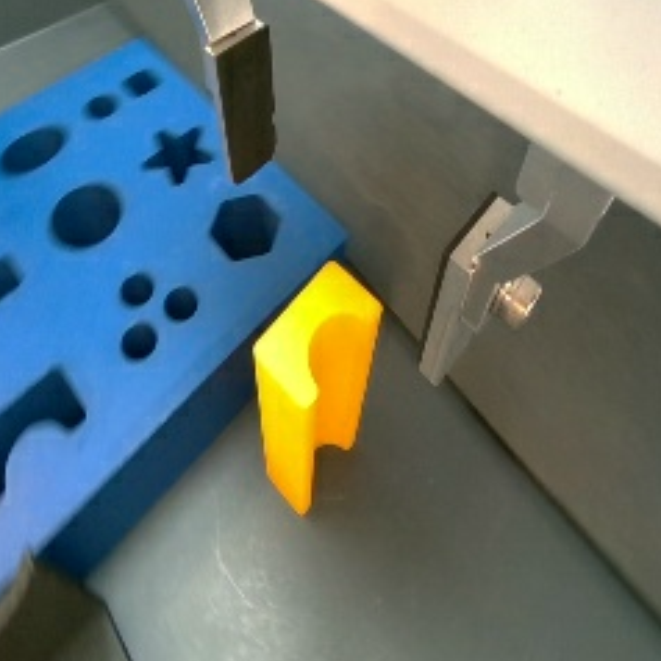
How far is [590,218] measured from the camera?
8.1 centimetres

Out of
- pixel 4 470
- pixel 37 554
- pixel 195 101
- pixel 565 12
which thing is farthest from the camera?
pixel 195 101

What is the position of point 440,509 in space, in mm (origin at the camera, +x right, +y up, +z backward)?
(61, -75, -245)

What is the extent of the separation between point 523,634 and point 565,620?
23mm

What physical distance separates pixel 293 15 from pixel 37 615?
32.2 cm

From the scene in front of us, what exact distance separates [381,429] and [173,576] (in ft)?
0.43

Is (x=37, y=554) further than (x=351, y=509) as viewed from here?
No

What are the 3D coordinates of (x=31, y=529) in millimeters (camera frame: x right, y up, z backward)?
(-127, -63, -177)

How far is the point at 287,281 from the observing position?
24.3cm

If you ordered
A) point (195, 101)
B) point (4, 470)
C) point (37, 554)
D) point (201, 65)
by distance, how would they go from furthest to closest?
point (201, 65) > point (195, 101) > point (4, 470) > point (37, 554)

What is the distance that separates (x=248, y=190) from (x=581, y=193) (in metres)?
0.22

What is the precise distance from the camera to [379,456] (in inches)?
10.05

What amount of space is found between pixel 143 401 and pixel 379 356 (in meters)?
0.15

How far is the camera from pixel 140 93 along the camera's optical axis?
0.33 meters

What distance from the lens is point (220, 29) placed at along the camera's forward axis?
11.6 cm

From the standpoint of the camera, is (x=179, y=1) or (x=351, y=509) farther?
(x=179, y=1)

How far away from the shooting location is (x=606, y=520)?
23.1cm

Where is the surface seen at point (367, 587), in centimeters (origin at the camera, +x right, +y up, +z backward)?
(1.9, -10.0, -22.5)

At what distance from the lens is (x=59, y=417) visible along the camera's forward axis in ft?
0.74

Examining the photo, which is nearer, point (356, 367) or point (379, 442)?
point (356, 367)

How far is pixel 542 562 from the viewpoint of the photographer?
23.6cm

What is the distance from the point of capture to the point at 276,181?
27.7 cm

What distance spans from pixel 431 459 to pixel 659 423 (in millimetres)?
112
